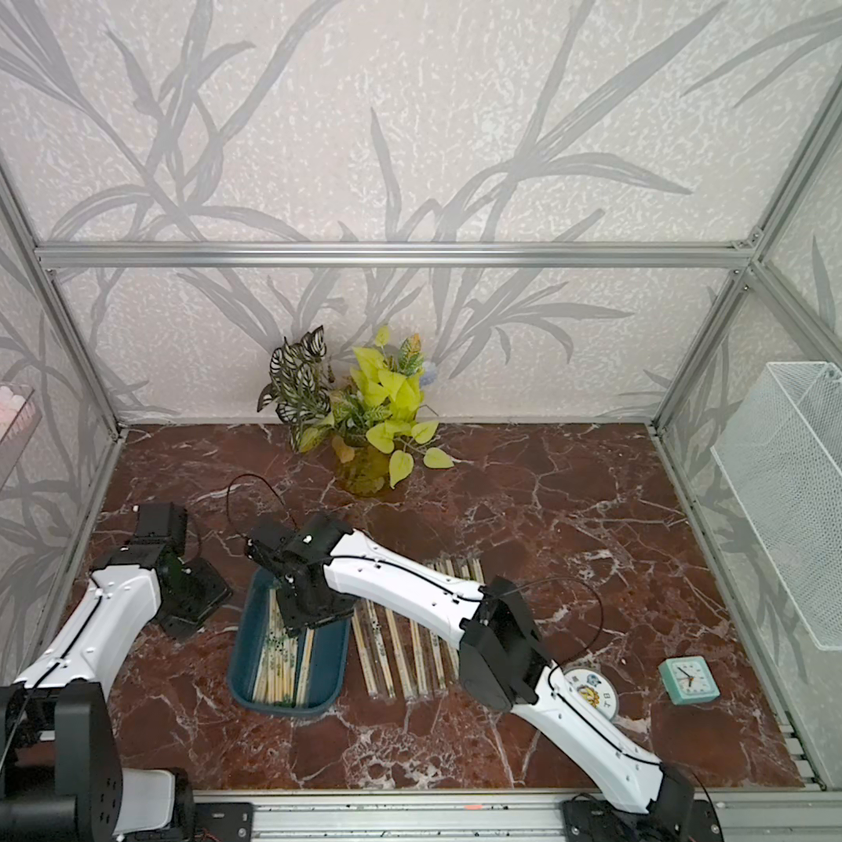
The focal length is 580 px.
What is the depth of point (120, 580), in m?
0.58
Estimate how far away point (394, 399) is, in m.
0.92
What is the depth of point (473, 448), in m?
1.20
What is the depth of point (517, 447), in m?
1.20
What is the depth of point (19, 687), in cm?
44.6
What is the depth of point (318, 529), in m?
0.70
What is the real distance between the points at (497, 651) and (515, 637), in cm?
5.4
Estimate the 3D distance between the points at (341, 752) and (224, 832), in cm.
17.8
